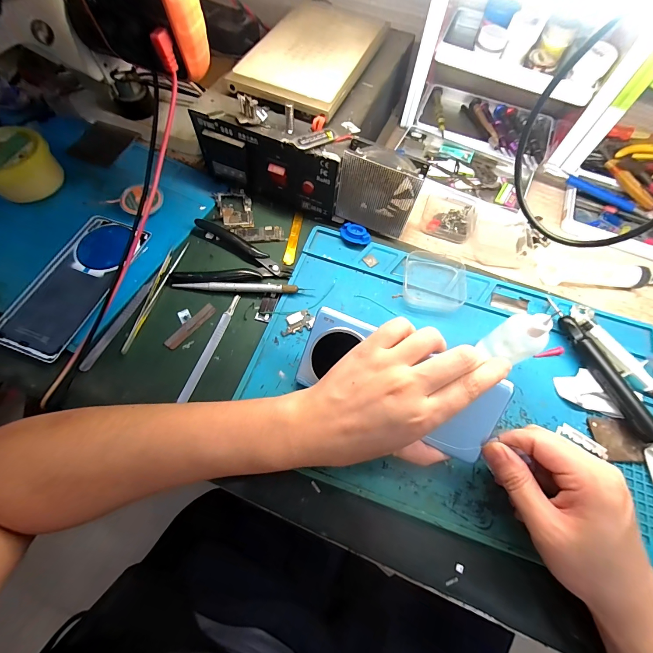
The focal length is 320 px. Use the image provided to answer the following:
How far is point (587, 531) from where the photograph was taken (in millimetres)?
195

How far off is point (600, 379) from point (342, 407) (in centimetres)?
25.7

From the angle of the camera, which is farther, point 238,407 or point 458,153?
point 458,153

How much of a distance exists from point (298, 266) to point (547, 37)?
39.0 centimetres

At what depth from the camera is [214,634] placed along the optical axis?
0.37 metres

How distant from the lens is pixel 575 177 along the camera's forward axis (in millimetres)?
400

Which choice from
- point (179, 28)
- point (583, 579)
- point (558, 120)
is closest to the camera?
point (583, 579)

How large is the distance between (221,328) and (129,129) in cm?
31.6

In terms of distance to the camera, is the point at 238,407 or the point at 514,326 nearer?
the point at 238,407

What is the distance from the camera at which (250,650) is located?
1.192ft

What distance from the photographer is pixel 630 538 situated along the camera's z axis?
0.19 m

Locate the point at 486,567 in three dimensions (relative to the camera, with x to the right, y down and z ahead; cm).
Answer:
(12.2, 18.4, 24.1)

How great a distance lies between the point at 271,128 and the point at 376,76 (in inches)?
5.79

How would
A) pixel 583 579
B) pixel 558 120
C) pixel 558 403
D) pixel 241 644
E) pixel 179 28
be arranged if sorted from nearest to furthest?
pixel 583 579
pixel 179 28
pixel 558 403
pixel 241 644
pixel 558 120

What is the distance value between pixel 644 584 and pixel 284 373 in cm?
27.6

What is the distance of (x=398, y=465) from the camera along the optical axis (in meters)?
0.27

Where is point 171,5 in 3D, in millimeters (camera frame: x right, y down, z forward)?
(-103, -213, 210)

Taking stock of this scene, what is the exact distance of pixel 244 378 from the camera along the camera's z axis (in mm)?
294

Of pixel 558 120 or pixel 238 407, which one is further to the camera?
pixel 558 120

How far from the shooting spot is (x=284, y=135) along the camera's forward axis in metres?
0.31

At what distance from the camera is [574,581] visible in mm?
197

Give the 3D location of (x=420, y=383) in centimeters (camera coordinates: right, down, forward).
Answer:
(6.5, 3.9, 21.8)

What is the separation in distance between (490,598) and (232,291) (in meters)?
0.34
